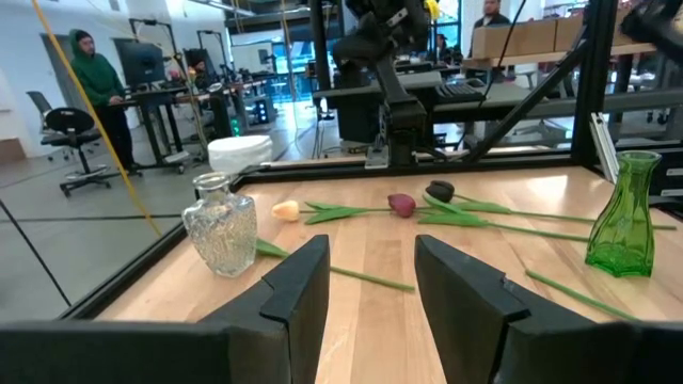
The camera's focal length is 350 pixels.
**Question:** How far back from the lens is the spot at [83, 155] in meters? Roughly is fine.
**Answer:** In camera coordinates, the spot at [83, 155] has a depth of 4.5 m.

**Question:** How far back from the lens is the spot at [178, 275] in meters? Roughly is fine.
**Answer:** In camera coordinates, the spot at [178, 275] has a depth of 0.5 m.

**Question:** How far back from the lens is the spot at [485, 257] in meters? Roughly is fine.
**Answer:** In camera coordinates, the spot at [485, 257] has a depth of 0.4 m.

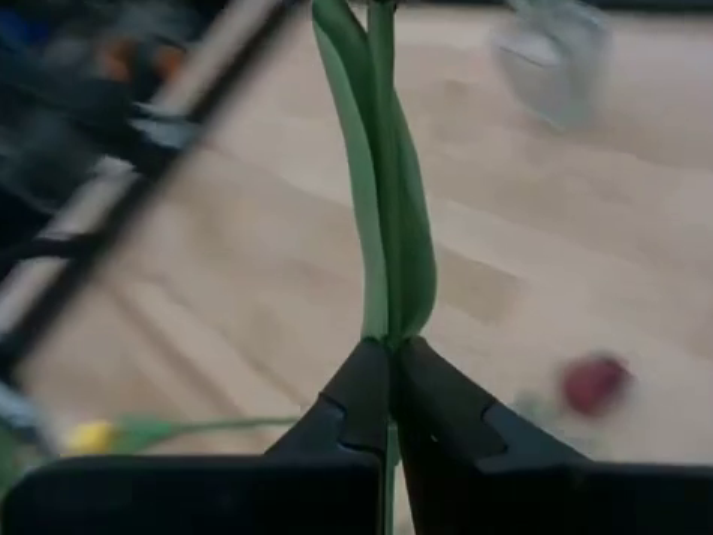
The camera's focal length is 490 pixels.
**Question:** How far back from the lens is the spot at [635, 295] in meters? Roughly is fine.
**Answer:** In camera coordinates, the spot at [635, 295] has a depth of 0.4 m.

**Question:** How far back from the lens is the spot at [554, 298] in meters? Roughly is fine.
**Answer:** In camera coordinates, the spot at [554, 298] has a depth of 0.4 m.

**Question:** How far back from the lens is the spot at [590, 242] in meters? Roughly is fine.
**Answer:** In camera coordinates, the spot at [590, 242] has a depth of 0.4 m.

